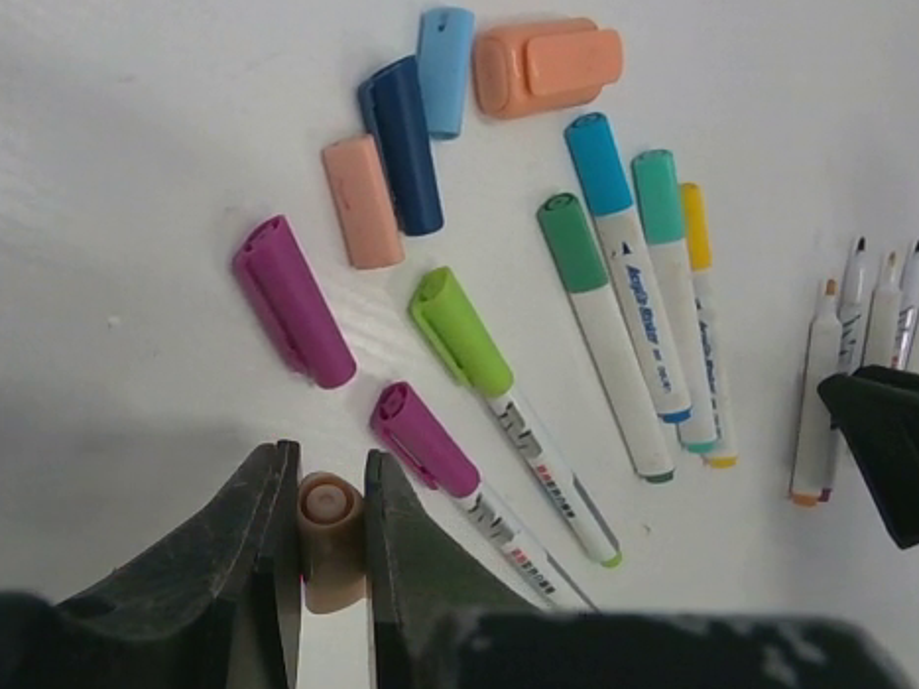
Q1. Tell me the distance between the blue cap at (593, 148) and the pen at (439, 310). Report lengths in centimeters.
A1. 7.8 centimeters

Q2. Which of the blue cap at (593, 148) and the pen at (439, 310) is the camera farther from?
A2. the blue cap

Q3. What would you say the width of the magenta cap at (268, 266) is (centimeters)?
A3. 1.5 centimeters

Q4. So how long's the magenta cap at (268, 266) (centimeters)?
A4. 4.1 centimeters

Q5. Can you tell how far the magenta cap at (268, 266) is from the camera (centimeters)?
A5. 16.6 centimeters

